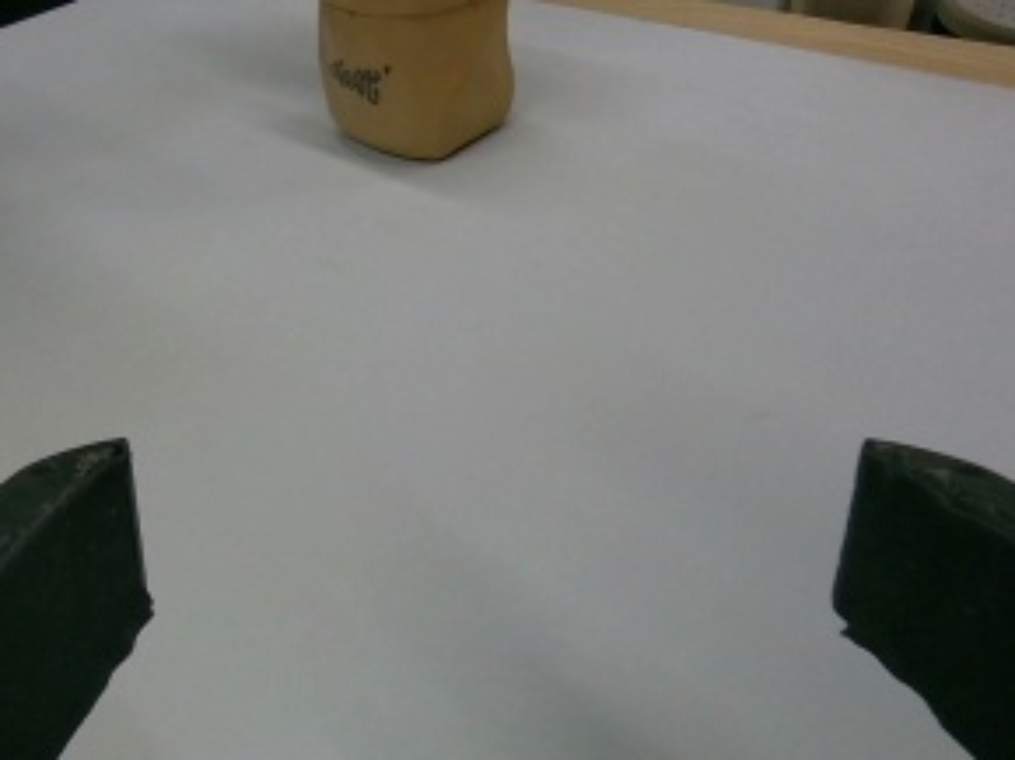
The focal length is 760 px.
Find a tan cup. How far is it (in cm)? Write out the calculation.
Position in the image: (418, 61)
Edges: (323, 80), (512, 80)
Apparent size = 512 − 323 = 189 px
Real size ≈ 7.9 cm
Distance from the camera = focal length × real size / apparent size = 760 × 7.9 / 189 = 31.8 cm
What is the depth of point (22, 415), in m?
0.236
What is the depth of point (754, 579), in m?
0.164
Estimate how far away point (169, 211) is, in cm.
31.8
